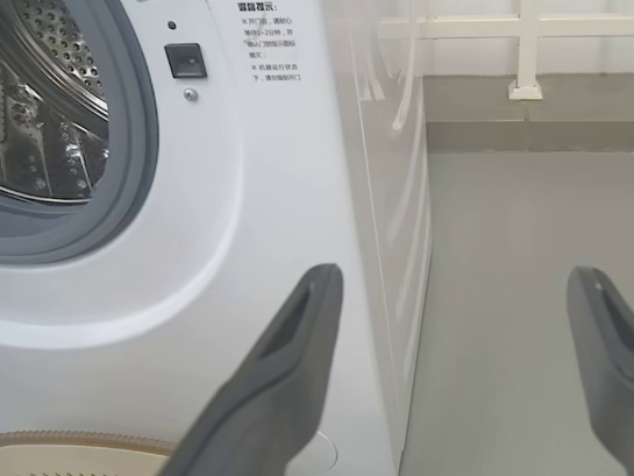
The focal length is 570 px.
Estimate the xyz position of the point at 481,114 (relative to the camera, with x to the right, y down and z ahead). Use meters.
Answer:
(0.339, -0.260, 1.165)

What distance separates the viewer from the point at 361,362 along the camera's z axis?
1.562 ft

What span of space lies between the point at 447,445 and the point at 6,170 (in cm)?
52.7

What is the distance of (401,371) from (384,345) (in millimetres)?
116

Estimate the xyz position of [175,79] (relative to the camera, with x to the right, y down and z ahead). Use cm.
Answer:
(-8.7, -10.0, 38.7)

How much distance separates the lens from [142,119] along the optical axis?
0.407 meters

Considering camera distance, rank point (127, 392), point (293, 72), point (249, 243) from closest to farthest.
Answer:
point (293, 72), point (249, 243), point (127, 392)

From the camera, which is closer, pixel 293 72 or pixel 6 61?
pixel 293 72

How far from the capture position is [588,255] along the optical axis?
838 millimetres

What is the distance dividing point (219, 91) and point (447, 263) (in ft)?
1.928

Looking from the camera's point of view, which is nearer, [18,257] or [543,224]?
[18,257]

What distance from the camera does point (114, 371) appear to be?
55.0 cm

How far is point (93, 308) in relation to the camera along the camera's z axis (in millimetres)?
533

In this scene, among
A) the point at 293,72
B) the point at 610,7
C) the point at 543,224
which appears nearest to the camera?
the point at 293,72

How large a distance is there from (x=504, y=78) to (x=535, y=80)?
0.354ft

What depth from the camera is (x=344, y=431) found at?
0.537 metres

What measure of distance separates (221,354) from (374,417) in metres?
0.144

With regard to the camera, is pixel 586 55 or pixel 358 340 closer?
pixel 358 340

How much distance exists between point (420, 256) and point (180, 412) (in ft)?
1.124

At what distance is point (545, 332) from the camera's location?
72.9 cm

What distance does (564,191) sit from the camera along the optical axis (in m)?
0.994

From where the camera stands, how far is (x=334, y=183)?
14.91 inches

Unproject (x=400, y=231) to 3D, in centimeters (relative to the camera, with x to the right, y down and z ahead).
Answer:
(8.4, -0.7, 57.8)
